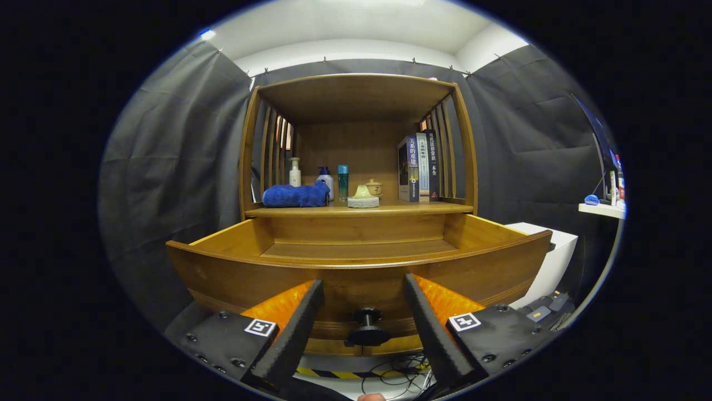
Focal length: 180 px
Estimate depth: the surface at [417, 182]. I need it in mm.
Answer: Measured from the camera, the surface at [417, 182] is 586 mm away.
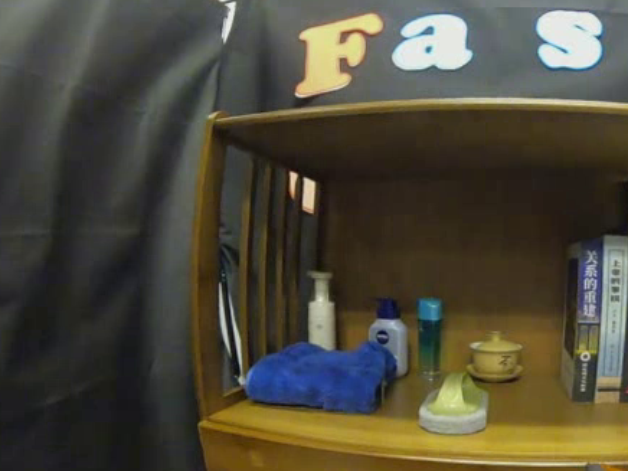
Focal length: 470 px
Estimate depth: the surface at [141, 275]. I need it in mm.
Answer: Measured from the camera, the surface at [141, 275] is 1295 mm away.
